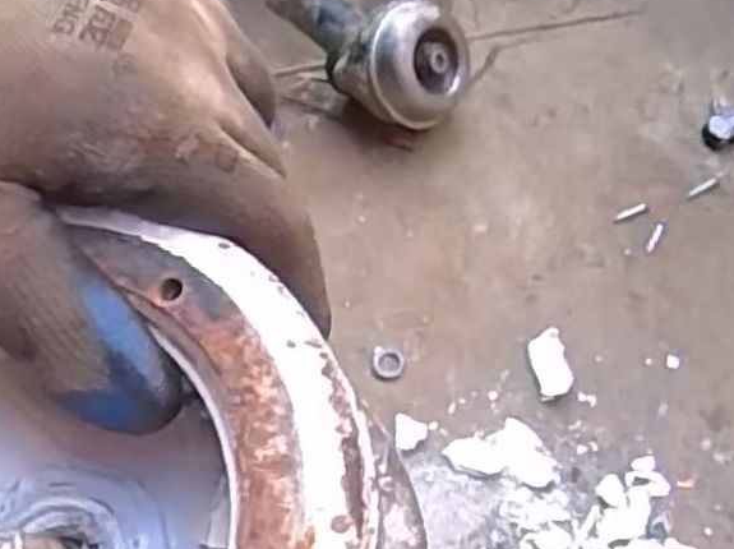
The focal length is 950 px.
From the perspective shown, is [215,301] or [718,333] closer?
[215,301]

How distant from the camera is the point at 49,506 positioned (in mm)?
231

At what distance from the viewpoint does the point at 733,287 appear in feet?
1.70

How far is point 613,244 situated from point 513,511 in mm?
169

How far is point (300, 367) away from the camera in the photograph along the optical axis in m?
0.20

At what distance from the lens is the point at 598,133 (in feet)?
1.94

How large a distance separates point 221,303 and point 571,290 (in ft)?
1.17

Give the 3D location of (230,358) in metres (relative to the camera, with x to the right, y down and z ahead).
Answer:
(-0.028, 0.017, 0.197)

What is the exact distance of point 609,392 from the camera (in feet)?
1.62

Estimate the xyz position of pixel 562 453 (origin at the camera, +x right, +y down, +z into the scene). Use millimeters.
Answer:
(99, 91, 477)

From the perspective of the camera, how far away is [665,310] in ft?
1.69

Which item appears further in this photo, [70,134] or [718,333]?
[718,333]

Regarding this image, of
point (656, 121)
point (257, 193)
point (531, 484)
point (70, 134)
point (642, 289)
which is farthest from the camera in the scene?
point (656, 121)

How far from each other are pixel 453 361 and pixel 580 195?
0.13 metres

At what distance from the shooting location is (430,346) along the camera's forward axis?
523 mm

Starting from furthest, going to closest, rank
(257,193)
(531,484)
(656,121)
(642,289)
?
(656,121), (642,289), (531,484), (257,193)

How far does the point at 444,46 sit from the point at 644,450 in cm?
25.8

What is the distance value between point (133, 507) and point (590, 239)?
37.2 centimetres

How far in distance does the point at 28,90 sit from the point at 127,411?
6.9 centimetres

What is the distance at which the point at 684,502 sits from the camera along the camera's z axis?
456 millimetres

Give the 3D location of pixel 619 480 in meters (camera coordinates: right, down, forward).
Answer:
(0.125, 0.102, 0.465)

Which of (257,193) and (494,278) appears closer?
(257,193)

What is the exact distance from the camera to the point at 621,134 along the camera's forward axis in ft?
1.92
